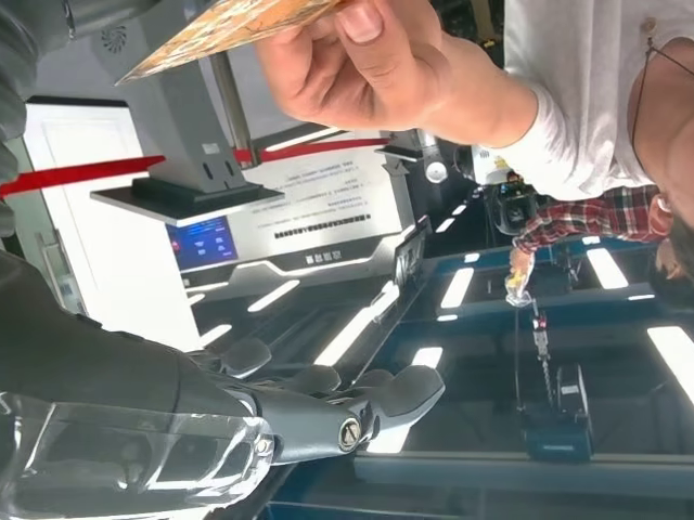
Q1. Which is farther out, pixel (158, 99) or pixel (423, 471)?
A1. Pixel (423, 471).

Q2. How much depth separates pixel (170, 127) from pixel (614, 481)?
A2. Just about 0.78 m.

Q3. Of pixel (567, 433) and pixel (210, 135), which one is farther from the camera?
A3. Pixel (567, 433), it's more distant.

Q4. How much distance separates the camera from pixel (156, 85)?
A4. It's roughly 1.24 m from the lens.

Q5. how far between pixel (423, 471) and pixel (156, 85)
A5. Around 2.05 m, point to point.

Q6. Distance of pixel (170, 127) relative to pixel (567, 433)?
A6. Straight line: 1.97 m.

